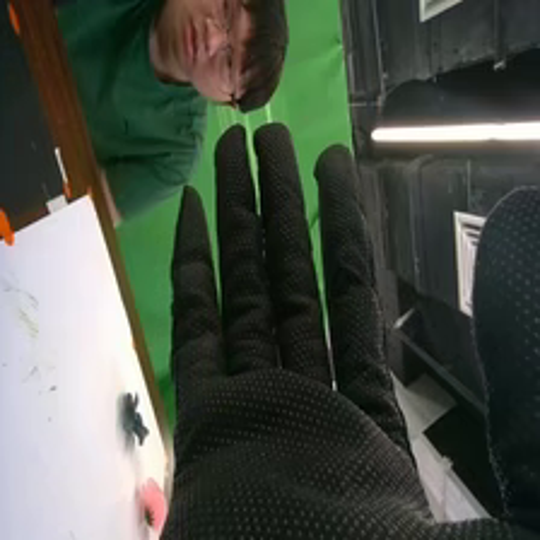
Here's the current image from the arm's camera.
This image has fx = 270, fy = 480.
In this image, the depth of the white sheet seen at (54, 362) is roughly 246 mm.
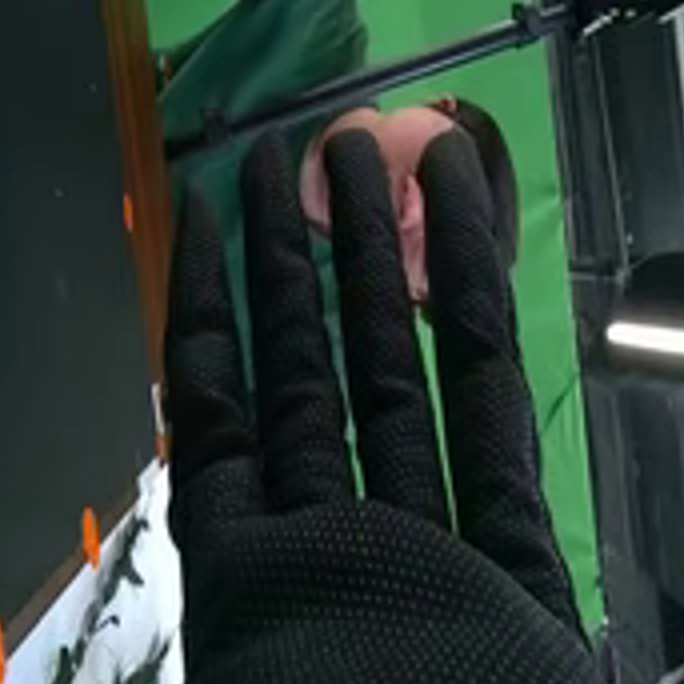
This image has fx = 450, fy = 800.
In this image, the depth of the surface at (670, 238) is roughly 1916 mm.
